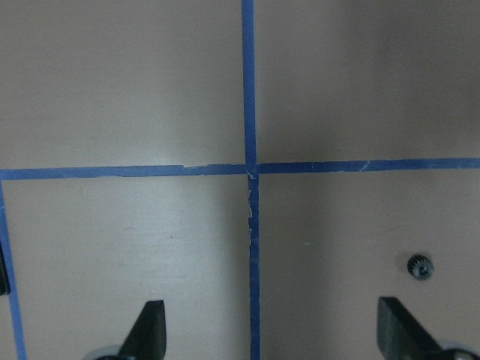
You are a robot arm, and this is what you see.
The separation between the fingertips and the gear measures 24.0 centimeters.
